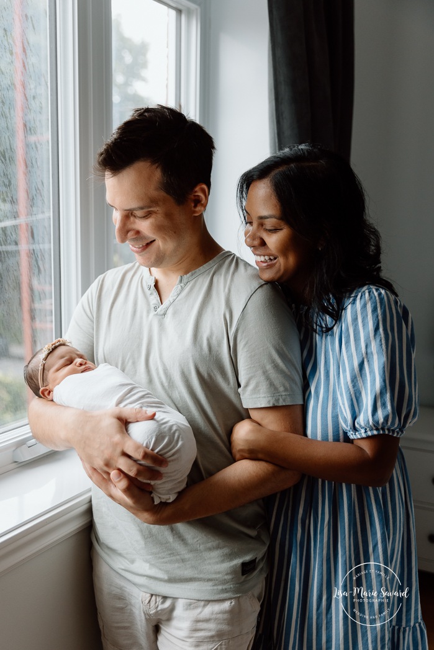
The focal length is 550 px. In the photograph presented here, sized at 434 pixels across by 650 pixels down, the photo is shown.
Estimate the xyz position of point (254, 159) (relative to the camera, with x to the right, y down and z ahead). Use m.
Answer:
(0.13, -0.60, 1.98)

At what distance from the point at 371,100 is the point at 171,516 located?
7.53 ft

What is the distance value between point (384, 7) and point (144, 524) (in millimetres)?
2585

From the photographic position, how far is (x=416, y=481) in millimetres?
2506

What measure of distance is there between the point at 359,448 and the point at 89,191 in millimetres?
1018

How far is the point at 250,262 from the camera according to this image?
6.48ft

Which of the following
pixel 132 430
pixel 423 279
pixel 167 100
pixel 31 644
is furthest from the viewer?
pixel 423 279

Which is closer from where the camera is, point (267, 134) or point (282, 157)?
point (282, 157)

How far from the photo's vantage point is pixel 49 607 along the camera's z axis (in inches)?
50.6

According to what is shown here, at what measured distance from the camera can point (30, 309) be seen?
4.99 feet

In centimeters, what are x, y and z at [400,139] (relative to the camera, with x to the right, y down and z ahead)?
(95, -96, 284)

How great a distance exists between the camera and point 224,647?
1.20 metres

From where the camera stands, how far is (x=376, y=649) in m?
1.25

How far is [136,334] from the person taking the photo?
50.3 inches

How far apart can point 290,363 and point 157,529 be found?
19.1 inches

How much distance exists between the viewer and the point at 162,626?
125 centimetres

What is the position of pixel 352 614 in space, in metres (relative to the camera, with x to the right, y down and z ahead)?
(0.31, 0.65, 1.24)

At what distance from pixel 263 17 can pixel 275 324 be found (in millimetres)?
1284

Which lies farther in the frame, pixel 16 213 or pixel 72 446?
pixel 16 213

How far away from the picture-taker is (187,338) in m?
1.20

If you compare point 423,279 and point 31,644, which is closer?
point 31,644

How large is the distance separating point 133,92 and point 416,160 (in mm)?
1727

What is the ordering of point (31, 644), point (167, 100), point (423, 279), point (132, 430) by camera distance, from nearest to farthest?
point (132, 430) < point (31, 644) < point (167, 100) < point (423, 279)
